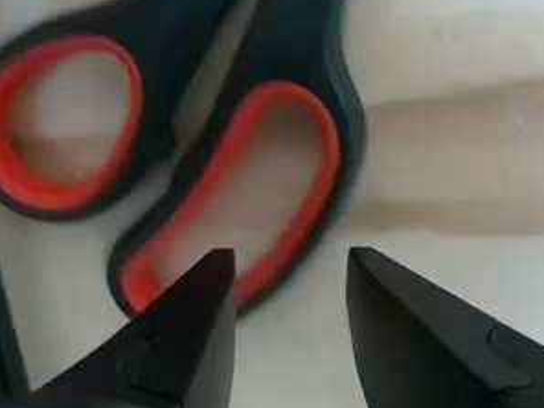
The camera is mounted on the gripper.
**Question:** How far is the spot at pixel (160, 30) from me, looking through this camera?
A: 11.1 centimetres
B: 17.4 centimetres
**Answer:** A

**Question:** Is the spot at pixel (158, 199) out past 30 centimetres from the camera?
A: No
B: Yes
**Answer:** A

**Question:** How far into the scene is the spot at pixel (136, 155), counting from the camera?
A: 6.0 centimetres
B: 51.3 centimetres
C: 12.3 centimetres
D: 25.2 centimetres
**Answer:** C

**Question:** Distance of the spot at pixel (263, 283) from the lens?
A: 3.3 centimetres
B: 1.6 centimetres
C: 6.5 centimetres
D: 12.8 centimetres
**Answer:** D

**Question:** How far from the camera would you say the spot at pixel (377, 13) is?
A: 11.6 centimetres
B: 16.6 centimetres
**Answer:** A

